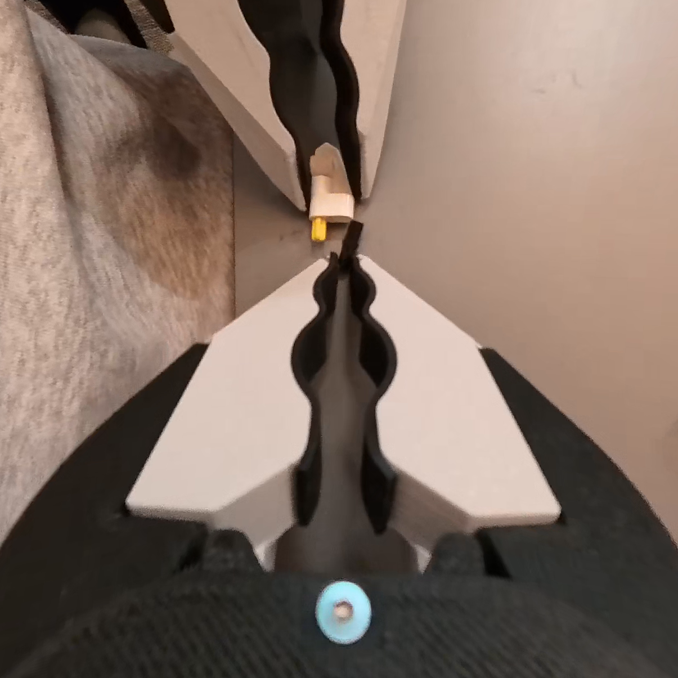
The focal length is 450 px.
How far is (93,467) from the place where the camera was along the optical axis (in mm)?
72

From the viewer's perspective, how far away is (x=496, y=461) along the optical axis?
2.86 inches

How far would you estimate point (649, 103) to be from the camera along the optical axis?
0.136m

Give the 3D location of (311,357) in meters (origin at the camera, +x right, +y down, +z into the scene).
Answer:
(-0.006, 0.004, 0.105)

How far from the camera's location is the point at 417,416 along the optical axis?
80 mm

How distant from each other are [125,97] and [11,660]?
18.5 centimetres

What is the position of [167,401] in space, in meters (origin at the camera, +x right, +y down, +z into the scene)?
(-0.030, 0.011, 0.083)

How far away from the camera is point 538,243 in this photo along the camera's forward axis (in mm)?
142

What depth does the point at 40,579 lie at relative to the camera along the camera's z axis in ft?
0.196

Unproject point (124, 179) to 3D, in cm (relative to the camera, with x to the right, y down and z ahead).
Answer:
(-8.3, -6.3, 17.2)

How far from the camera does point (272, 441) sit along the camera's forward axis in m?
0.076

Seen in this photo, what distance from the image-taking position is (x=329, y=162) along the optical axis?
153 millimetres

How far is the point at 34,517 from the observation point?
0.218 ft
